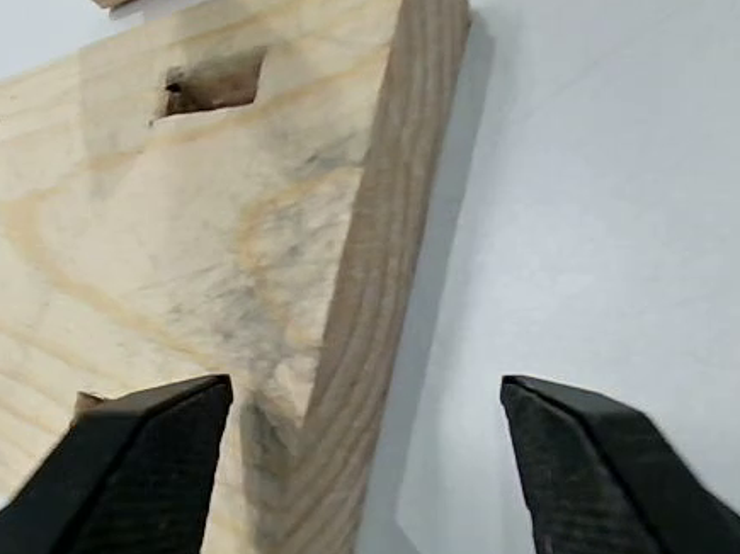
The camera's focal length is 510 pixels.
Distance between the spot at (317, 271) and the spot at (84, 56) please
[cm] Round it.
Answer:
roughly 13 cm
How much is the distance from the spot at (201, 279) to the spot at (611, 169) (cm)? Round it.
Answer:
roughly 8 cm
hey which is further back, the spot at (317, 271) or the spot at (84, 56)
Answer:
the spot at (84, 56)
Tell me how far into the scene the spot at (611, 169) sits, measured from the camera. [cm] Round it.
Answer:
roughly 10 cm
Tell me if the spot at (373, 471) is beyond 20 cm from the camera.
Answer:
no
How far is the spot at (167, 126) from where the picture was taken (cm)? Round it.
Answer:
roughly 14 cm
